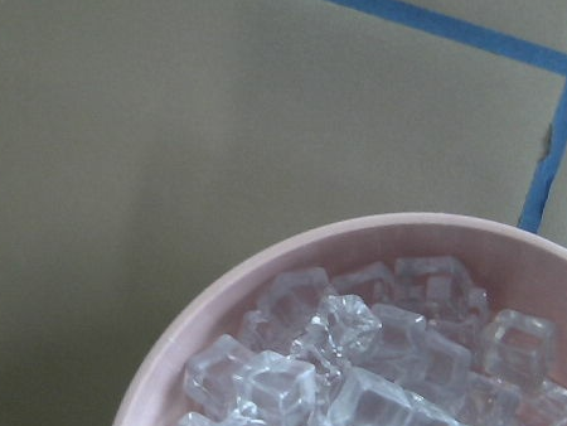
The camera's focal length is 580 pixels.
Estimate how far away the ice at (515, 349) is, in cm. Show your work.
Physical span ≈ 2.9 cm
Endpoints: (481, 339), (551, 360)
Apparent span = √((551 - 481)² + (360 - 339)²) = 73 px
Depth = focal length × physical span / apparent span = 580 × 2.9 / 73 = 23.0 cm
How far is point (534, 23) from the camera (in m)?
0.274
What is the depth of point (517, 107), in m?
0.275
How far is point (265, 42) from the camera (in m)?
0.274
